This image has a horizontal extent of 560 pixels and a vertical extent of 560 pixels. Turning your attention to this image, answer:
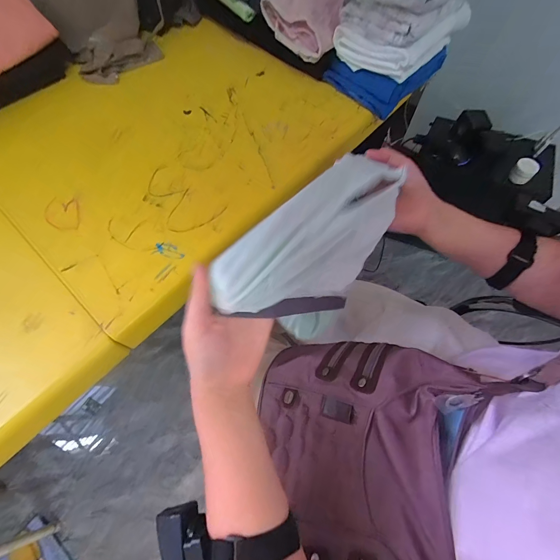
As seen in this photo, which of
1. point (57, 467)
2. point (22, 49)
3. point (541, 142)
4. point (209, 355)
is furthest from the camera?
point (57, 467)

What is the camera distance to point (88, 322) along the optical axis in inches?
12.88

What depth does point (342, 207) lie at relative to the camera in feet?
0.925

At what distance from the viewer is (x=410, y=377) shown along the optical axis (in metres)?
0.316

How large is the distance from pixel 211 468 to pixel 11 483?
3.356 ft

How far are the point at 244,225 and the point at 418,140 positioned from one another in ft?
2.679

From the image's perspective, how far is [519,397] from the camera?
0.278 meters

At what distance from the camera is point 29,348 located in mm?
317

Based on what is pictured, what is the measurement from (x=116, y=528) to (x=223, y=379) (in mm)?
907

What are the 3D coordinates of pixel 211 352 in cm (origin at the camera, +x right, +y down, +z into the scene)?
(-5.6, 6.0, 24.9)

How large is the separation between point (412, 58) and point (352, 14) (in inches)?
3.52

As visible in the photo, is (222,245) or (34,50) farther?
(34,50)

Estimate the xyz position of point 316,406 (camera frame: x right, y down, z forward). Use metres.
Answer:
(0.046, 0.158, 0.370)

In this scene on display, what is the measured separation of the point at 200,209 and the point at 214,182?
0.156 ft

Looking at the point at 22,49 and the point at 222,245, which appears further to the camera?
the point at 22,49

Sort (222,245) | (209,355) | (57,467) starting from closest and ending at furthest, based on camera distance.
1. (209,355)
2. (222,245)
3. (57,467)

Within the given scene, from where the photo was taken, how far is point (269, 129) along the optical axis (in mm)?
437

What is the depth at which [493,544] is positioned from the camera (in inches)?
7.76

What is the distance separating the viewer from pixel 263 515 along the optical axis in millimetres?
240

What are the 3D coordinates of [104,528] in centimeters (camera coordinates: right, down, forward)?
(-48.2, 68.5, 80.9)

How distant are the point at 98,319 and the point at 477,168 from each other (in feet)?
3.035

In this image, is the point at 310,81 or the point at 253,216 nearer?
the point at 253,216

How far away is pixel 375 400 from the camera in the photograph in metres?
0.318
